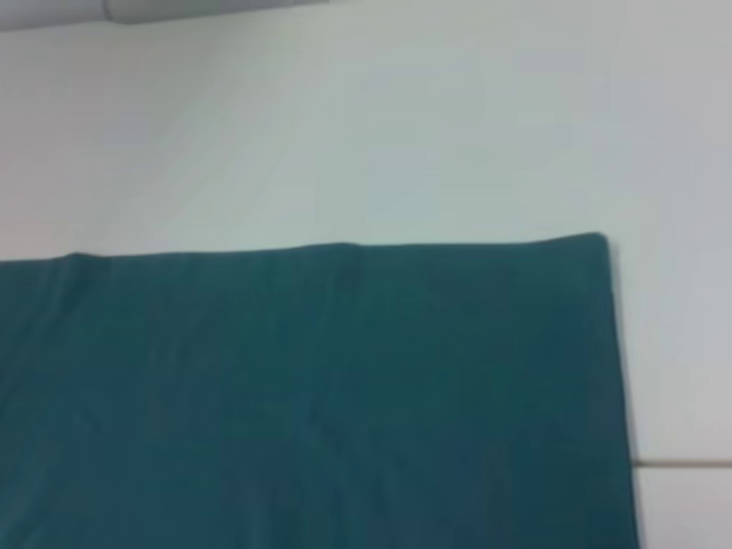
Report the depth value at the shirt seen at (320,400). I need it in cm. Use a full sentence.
The distance between the camera and the shirt seen at (320,400) comes out to 37 centimetres.

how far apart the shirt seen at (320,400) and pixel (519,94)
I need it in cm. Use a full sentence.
Taking depth into account, the shirt seen at (320,400) and pixel (519,94) are 34 centimetres apart.

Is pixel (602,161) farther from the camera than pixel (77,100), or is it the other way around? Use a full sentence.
Between pixel (602,161) and pixel (77,100), the object deeper in the scene is pixel (77,100).

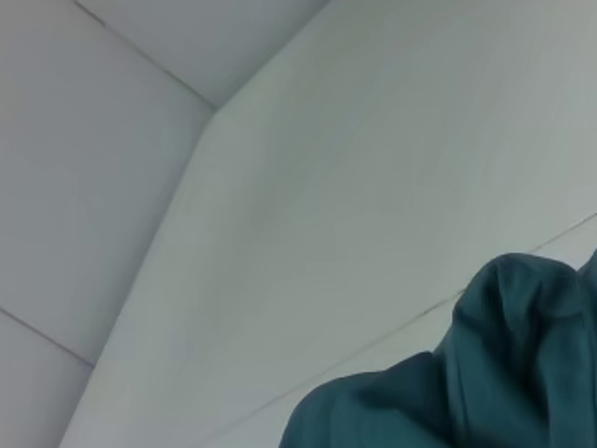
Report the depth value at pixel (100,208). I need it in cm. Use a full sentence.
The distance between the camera and pixel (100,208) comes out to 119 centimetres.

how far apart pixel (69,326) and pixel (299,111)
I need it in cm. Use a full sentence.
Taking depth into account, pixel (69,326) and pixel (299,111) are 33 centimetres apart.

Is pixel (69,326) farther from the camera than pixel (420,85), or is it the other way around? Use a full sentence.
Between pixel (69,326) and pixel (420,85), the object deeper in the scene is pixel (69,326).

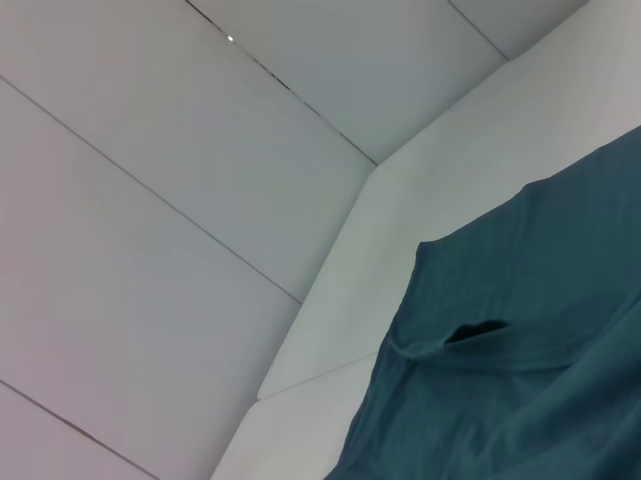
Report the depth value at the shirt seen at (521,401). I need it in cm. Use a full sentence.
The distance between the camera and the shirt seen at (521,401) comes out to 45 centimetres.

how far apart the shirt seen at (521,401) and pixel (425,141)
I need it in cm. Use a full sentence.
Taking depth into account, the shirt seen at (521,401) and pixel (425,141) are 77 centimetres apart.

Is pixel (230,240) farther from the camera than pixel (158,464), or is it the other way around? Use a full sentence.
Between pixel (230,240) and pixel (158,464), the object deeper in the scene is pixel (230,240).

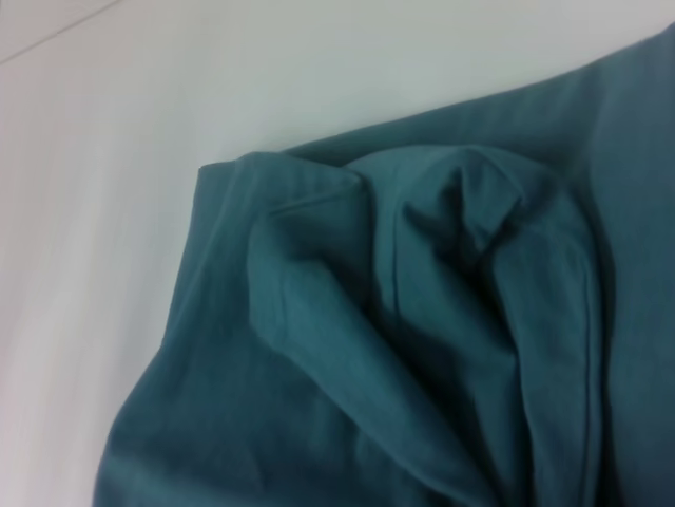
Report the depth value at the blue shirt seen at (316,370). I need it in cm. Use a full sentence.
The distance between the camera and the blue shirt seen at (316,370) comes out to 23 centimetres.

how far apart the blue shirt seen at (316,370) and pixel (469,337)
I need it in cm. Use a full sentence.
Taking depth into account, the blue shirt seen at (316,370) and pixel (469,337) are 6 centimetres apart.

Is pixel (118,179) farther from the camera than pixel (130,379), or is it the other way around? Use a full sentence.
Between pixel (118,179) and pixel (130,379), the object deeper in the scene is pixel (118,179).

